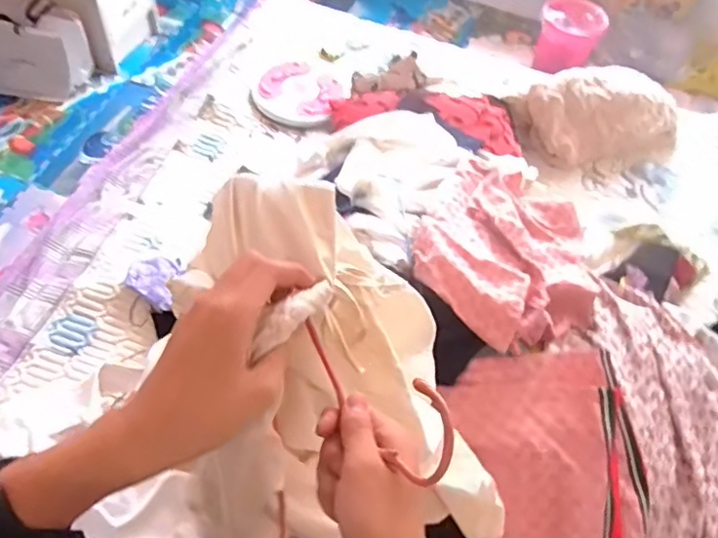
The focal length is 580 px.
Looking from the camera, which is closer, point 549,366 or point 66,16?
point 549,366

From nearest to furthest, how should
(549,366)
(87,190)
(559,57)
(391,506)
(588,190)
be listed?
(391,506)
(549,366)
(87,190)
(588,190)
(559,57)

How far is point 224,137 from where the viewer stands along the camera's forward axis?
4.703 ft

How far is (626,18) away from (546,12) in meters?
0.42

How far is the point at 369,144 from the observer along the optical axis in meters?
1.25

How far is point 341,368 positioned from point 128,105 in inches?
72.89

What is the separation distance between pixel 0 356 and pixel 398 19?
216.5 centimetres

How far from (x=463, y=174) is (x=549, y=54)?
1.36m

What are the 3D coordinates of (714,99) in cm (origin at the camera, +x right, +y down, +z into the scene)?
(145.4, -69.2, 237.6)

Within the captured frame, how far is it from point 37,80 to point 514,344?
181.2cm

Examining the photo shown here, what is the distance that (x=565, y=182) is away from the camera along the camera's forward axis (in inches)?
58.56

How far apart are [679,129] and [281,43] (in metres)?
1.14

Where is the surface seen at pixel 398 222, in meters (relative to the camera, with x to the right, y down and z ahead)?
(0.068, -0.080, 1.006)

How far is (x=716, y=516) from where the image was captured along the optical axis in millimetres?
939

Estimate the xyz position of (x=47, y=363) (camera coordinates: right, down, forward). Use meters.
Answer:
(-0.575, 0.174, 1.072)

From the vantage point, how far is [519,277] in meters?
0.96

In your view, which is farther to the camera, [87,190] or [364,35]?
[364,35]

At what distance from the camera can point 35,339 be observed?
1077 millimetres

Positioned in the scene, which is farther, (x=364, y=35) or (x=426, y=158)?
(x=364, y=35)

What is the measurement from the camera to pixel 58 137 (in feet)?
6.26

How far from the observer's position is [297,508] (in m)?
0.46

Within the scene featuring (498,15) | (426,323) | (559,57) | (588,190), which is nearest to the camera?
(426,323)

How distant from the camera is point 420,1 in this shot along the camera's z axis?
102.60 inches
